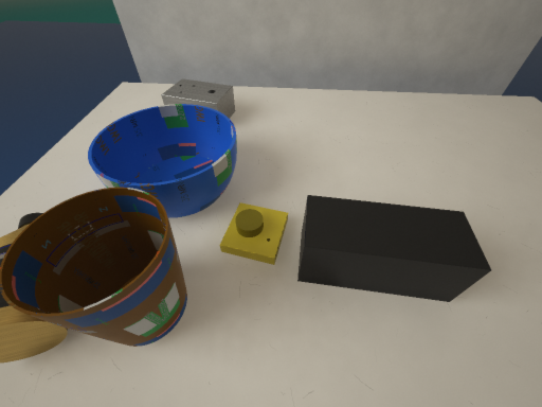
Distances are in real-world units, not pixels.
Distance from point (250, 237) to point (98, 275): 15 cm
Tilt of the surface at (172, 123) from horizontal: 82 degrees
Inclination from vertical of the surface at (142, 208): 5 degrees
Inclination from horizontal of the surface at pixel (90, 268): 83 degrees
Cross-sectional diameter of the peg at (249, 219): 3 cm
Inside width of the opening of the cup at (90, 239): 10 cm
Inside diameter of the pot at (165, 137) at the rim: 16 cm
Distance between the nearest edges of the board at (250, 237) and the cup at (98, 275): 5 cm
